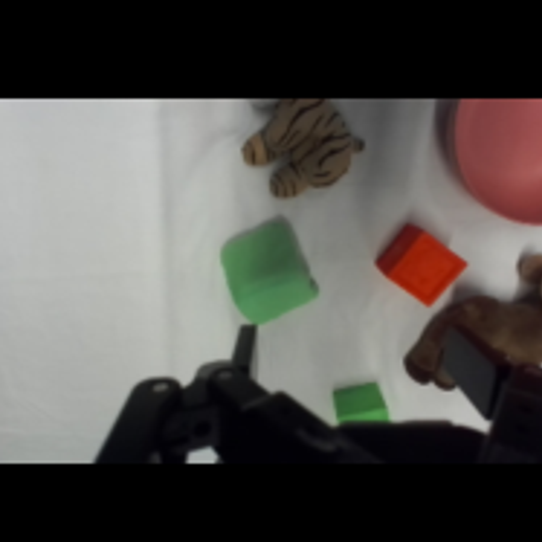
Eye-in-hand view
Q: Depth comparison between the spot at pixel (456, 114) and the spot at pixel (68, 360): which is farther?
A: spot at pixel (68, 360)
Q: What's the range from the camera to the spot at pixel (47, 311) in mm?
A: 433
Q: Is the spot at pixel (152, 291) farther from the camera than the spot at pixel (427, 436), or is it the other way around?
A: spot at pixel (152, 291)
